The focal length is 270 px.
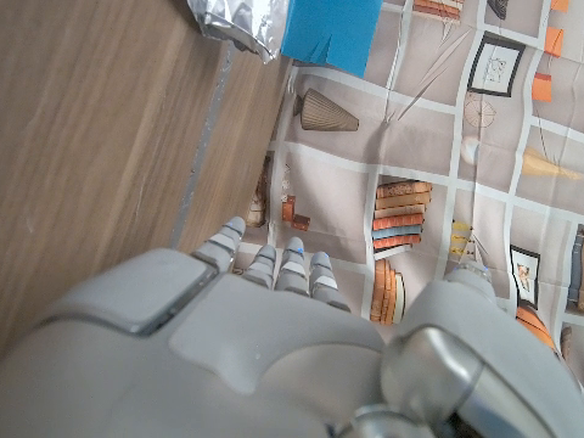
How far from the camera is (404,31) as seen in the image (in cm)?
54.0

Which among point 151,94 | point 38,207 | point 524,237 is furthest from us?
point 524,237

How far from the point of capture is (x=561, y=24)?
53.1cm

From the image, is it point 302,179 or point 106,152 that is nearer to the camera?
point 106,152

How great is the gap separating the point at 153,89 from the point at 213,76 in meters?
0.083

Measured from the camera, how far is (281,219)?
529mm

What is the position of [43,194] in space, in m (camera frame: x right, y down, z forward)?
(-0.110, -0.010, 0.136)

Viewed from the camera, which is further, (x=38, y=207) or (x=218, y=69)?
(x=218, y=69)

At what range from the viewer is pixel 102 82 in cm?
15.0

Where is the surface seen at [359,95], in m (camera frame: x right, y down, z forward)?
(0.140, -0.231, 0.543)

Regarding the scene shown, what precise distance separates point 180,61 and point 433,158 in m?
0.475

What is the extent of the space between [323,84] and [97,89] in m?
0.462

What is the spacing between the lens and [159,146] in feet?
0.687

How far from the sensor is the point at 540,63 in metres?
0.528

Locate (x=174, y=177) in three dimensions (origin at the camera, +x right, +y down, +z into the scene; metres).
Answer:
(-0.095, -0.032, 0.239)

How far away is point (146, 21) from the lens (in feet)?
0.547

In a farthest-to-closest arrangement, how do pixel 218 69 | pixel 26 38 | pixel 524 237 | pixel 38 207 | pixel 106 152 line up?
pixel 524 237
pixel 218 69
pixel 106 152
pixel 38 207
pixel 26 38

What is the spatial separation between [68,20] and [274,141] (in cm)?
41.2

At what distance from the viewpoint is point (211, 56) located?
244 mm

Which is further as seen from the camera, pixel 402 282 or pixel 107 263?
pixel 402 282

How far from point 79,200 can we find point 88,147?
1.01 inches

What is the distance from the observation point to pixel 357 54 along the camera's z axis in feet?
1.407

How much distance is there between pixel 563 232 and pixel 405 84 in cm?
44.5
